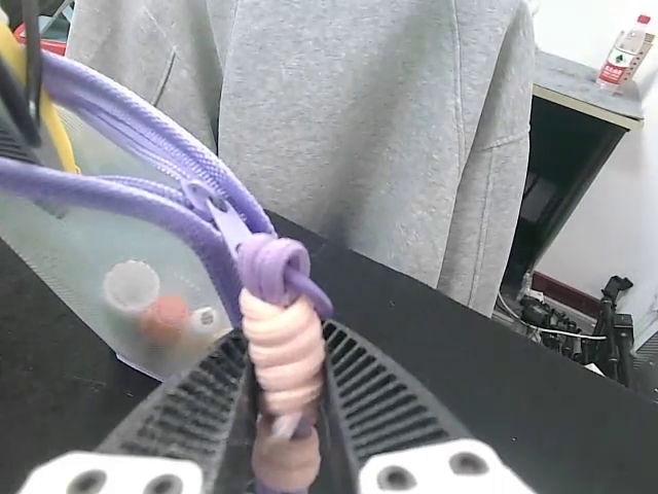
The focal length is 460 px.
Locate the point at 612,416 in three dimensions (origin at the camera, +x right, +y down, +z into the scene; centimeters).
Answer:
(20.0, 12.3, 33.8)

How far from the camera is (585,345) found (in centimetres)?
142.0

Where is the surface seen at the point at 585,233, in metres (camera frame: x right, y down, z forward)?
(0.849, -0.049, 1.597)

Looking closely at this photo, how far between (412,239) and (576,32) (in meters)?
1.478

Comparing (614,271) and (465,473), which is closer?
(465,473)

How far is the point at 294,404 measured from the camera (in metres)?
0.112

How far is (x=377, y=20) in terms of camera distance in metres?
0.399

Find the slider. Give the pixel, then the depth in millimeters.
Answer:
(207,197), 130 millimeters

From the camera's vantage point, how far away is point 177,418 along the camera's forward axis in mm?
91

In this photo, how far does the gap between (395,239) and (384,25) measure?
0.193m

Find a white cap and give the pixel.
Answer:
(132,287)

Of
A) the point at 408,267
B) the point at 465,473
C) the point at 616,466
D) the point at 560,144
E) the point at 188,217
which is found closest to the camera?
the point at 465,473

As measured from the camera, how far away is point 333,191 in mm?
470

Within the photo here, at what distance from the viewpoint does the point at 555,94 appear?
51.17 inches

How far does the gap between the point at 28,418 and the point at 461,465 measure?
0.832 ft

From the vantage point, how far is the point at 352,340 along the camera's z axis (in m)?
0.117

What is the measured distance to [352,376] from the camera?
10.5 centimetres

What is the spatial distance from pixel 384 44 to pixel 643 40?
1344 mm

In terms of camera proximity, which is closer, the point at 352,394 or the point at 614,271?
the point at 352,394
